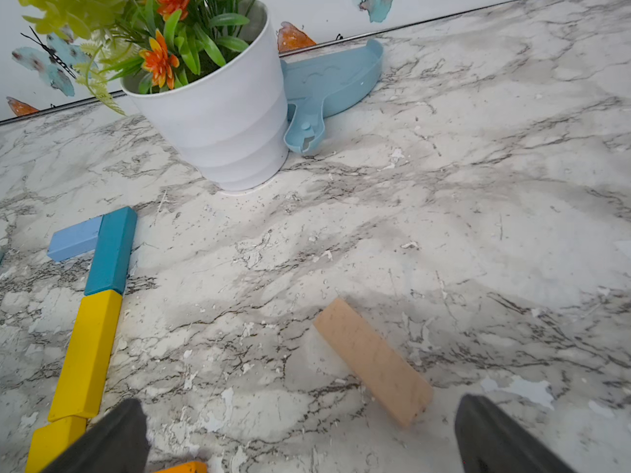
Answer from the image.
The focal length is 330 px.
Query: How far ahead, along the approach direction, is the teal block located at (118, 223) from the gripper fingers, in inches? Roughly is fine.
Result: 9 inches
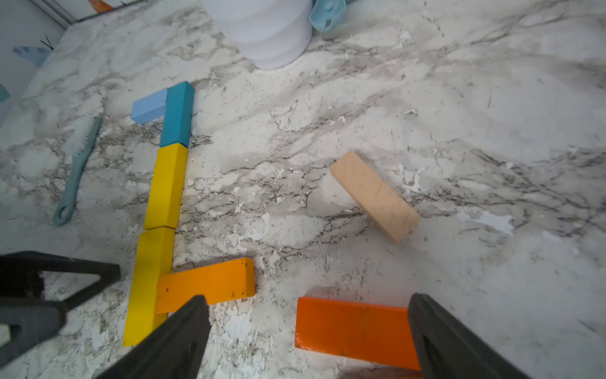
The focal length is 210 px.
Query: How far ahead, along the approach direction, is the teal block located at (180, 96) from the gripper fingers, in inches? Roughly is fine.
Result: 9 inches
